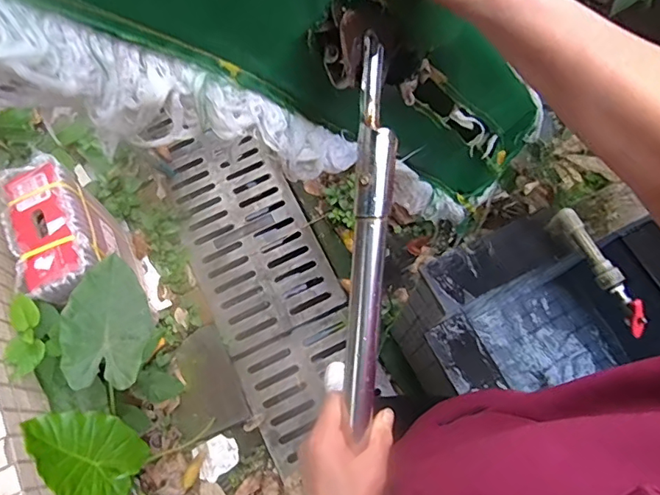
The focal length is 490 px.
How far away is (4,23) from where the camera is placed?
0.821 ft

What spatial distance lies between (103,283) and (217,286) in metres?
0.452

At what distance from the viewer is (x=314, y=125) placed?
18.32 inches

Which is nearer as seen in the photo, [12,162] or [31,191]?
[31,191]

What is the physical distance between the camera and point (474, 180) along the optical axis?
73.8cm

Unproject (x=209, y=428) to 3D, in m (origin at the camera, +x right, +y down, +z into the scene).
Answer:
(-0.327, 0.487, 1.270)

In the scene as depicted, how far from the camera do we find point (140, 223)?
148.2 centimetres

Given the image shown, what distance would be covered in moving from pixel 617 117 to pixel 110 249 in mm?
1111

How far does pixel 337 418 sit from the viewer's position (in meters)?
0.381

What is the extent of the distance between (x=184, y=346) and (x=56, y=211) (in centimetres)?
49.9

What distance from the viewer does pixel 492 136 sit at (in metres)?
0.661

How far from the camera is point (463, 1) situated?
333 millimetres

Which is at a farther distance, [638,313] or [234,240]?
[234,240]

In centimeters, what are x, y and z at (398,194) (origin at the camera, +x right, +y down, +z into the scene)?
(9.3, -7.1, 70.0)

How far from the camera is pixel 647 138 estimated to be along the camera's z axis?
0.346 meters

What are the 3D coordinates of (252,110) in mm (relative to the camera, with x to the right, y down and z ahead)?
(-63, -105, 392)

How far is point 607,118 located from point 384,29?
0.170 metres

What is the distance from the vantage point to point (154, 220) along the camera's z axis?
1490 millimetres

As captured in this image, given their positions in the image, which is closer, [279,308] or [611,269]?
[611,269]

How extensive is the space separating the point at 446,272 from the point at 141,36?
2.554 ft

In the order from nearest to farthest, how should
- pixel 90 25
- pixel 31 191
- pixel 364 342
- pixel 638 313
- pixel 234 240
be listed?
pixel 90 25 < pixel 364 342 < pixel 638 313 < pixel 31 191 < pixel 234 240

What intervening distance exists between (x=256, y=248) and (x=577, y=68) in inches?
47.61

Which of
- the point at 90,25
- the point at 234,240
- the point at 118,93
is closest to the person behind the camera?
the point at 90,25
